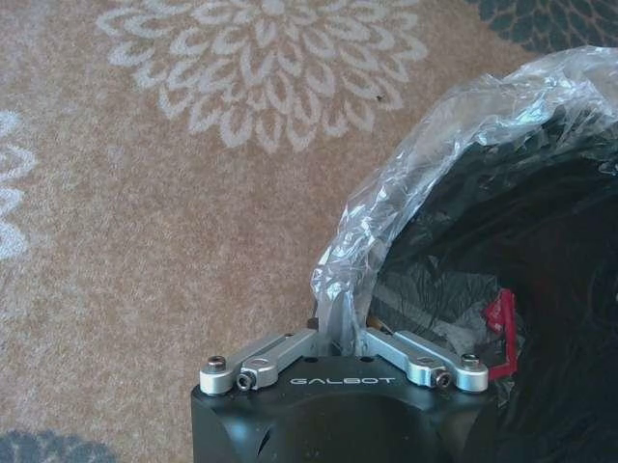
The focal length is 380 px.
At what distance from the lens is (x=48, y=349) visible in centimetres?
40.7

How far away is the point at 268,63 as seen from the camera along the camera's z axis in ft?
1.700

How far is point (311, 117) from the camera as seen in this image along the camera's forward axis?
51.1cm

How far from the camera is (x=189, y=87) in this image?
1.619 ft

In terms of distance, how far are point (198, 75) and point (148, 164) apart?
0.138 meters

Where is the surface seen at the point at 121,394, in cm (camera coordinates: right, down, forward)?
(-20.5, 17.0, 40.9)

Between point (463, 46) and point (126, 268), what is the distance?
57.0 centimetres

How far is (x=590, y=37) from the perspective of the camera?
0.619m

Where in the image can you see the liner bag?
(435, 134)

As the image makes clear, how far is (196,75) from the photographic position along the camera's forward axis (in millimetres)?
498

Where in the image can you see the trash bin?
[542, 290]

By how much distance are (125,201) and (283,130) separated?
0.215 meters

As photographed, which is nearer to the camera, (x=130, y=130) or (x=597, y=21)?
(x=130, y=130)

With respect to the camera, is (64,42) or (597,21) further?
(597,21)

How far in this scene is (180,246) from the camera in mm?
450

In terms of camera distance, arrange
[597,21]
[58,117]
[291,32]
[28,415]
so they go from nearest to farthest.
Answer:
[28,415]
[58,117]
[291,32]
[597,21]

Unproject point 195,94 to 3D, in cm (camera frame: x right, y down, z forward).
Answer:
(-15.0, -18.6, 49.2)

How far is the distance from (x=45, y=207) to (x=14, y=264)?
7.1cm

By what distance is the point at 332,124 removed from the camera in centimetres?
51.4
